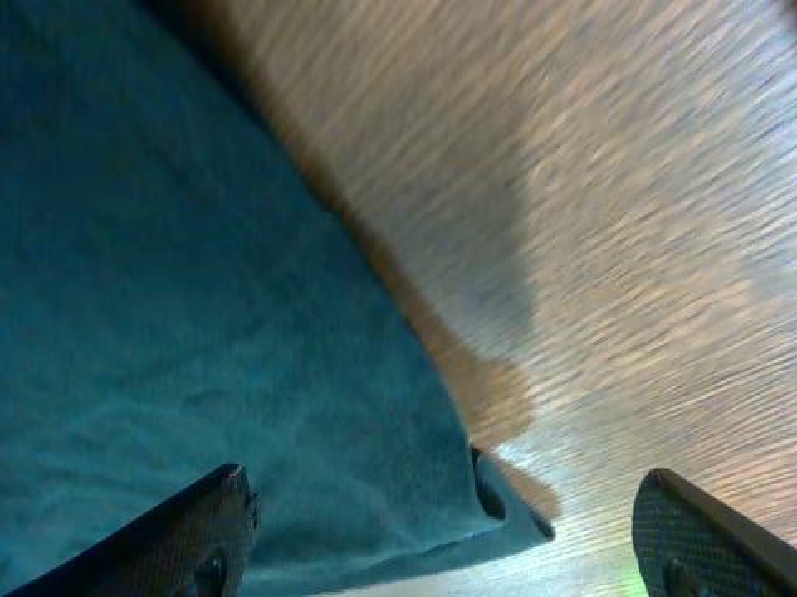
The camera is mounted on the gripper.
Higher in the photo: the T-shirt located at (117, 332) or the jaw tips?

the T-shirt located at (117, 332)

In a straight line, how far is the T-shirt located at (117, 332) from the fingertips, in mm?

134 millimeters

